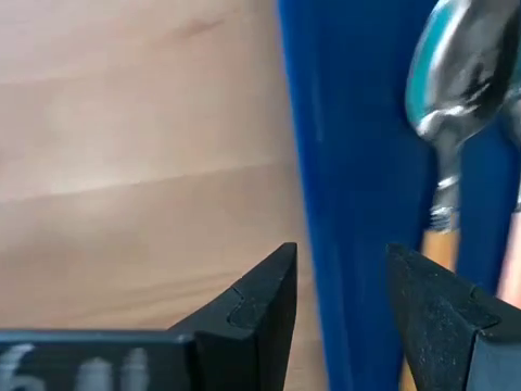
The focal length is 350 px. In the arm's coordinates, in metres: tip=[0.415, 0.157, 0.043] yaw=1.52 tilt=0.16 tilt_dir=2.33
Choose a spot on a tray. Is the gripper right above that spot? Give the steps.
Tray: at (343, 163)
Spot straight below the gripper: (325, 217)
Offset right in the picture ≈ 0.008 m
Offset up in the picture ≈ 0.023 m
Picture right, in the arm's axes = (cos(yaw), sin(yaw)) = (cos(1.52), sin(1.52)) = (0.051, 0.999)
Picture up, in the arm's axes = (-sin(yaw), cos(yaw)) = (-0.999, 0.051)
Move = offset right * picture right + offset up * picture up = 0.008 * (0.051, 0.999) + 0.023 * (-0.999, 0.051) = (-0.023, 0.009) m
New position = tip + move = (0.415, 0.157) + (-0.023, 0.009) = (0.392, 0.166) m
Distance to move = sqrt((-0.023)^2 + 0.009^2) = 0.025 m
Lined up (within 0.02 m)? 0.025 >= 0.02, so no
